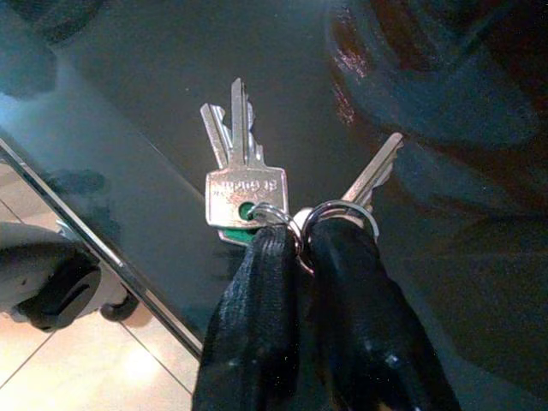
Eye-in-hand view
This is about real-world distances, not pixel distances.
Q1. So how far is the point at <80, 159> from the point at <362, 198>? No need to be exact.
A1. approx. 11 centimetres

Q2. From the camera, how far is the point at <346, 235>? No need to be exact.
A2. approx. 8 centimetres

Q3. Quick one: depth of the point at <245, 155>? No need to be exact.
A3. approx. 11 centimetres

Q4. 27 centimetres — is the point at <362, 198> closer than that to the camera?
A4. yes

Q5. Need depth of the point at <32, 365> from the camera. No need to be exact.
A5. approx. 65 centimetres

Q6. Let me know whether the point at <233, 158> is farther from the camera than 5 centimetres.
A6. yes

